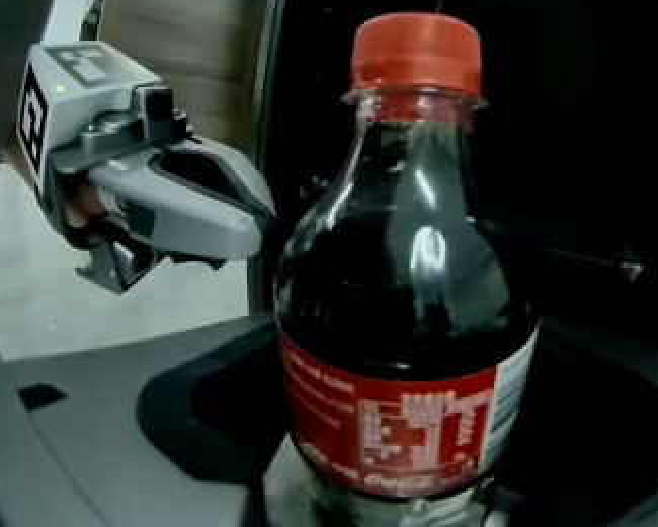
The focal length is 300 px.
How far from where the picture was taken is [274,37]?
0.799 ft

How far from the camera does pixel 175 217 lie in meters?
0.143

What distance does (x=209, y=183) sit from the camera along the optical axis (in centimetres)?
19.7

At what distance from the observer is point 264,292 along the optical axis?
1.055 ft

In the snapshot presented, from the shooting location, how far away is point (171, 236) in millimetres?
146

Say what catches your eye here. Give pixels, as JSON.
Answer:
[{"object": "soda bottle", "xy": [403, 323]}, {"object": "black fridge", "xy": [636, 59]}]

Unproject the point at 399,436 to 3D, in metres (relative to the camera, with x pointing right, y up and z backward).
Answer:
(0.013, -0.036, -0.062)

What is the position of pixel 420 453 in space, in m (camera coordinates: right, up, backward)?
(0.017, -0.041, -0.063)

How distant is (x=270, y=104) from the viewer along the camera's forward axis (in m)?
0.264

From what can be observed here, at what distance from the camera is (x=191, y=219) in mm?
143

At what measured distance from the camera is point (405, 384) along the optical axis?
0.186 ft
